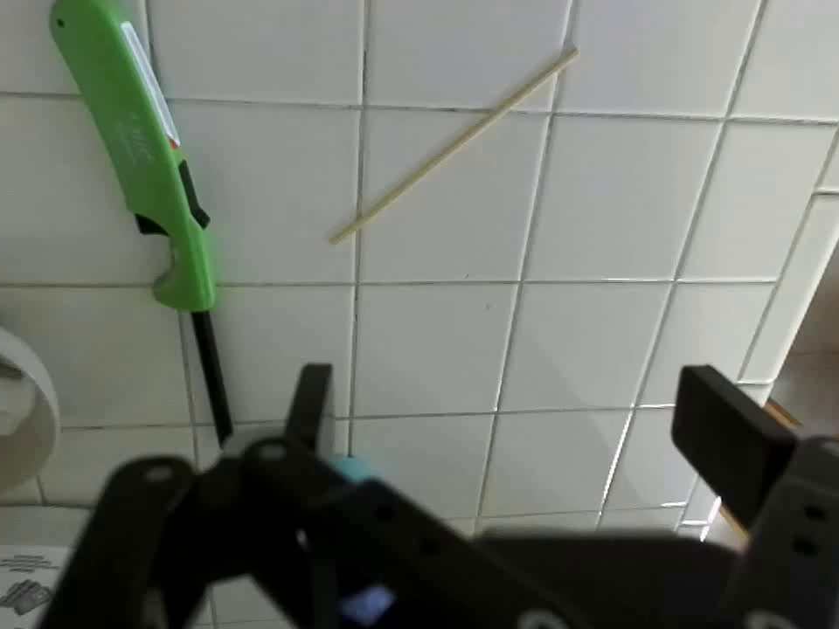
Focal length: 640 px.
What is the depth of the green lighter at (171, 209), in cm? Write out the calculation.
Actual size ≈ 3.7 cm
Edges: (136, 224), (197, 200)
Size in pixels = √((197 - 136)² + (224 - 200)²) = 66 px
Distance = focal length · actual size / size in pixels = 640 · 3.7 / 66 = 35.9 cm
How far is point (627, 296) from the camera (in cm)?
45.2
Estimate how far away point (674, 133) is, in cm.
39.6
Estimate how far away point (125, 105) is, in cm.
32.5
